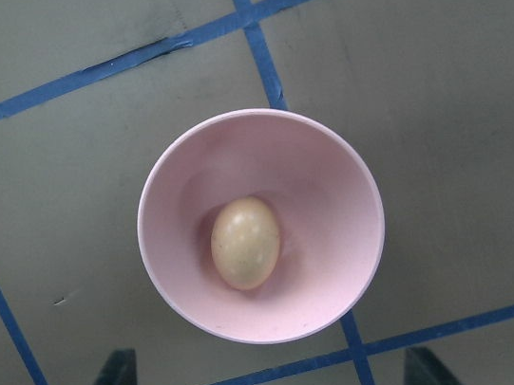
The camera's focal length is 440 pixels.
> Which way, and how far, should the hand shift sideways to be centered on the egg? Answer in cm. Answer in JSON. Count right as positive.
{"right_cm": -0.5}
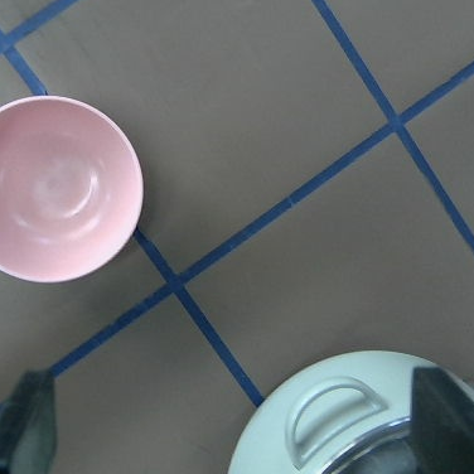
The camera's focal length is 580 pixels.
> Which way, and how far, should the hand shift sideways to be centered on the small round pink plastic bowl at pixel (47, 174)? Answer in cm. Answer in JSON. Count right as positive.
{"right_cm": -12.3}
